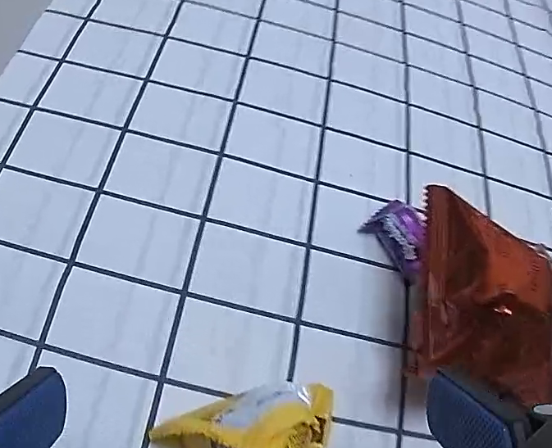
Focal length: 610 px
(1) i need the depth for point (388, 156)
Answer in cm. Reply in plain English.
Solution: The z-distance from the camera to point (388, 156) is 31.9 centimeters.
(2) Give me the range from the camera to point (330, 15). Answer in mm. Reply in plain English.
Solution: In camera coordinates, point (330, 15) has a depth of 385 millimeters.
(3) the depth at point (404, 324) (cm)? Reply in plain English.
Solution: Measured from the camera, point (404, 324) is 26.2 centimeters away.
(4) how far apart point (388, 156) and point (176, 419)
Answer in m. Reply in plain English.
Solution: The distance of point (388, 156) from point (176, 419) is about 0.182 meters.
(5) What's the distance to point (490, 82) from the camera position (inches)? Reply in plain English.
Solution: Point (490, 82) has a depth from the camera of 15.3 inches.
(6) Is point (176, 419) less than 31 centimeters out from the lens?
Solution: Yes.
